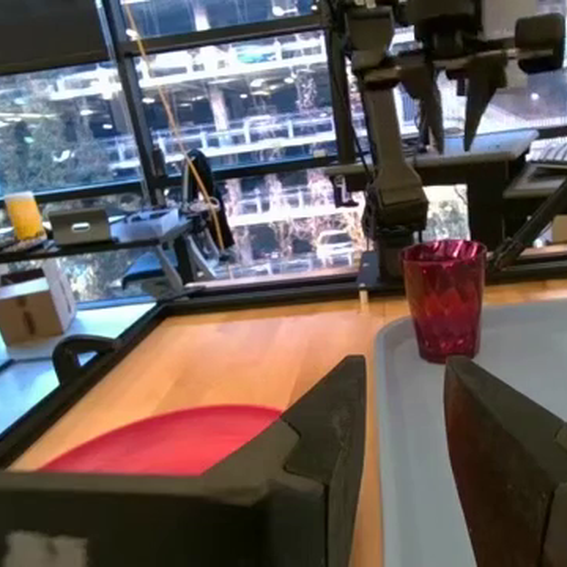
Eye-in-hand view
The lateral move that lines the hand up with the cup at [454, 333] is nine centimetres to the right.
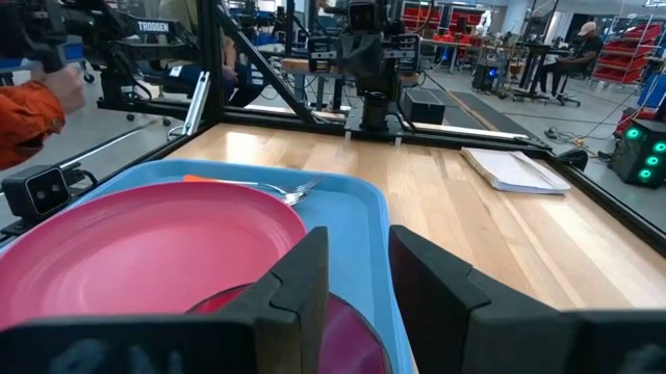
The lateral move that lines the hand up with the plate at [168, 242] is eighteen centimetres to the left.
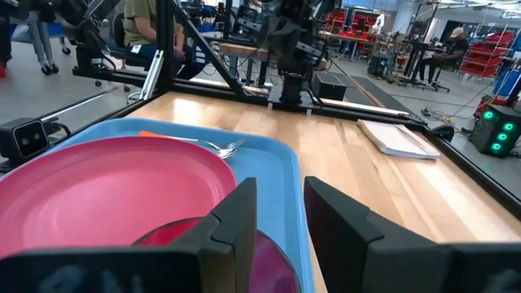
The lateral move that lines the hand up with the plate at [93, 194] is twenty-one centimetres to the left.
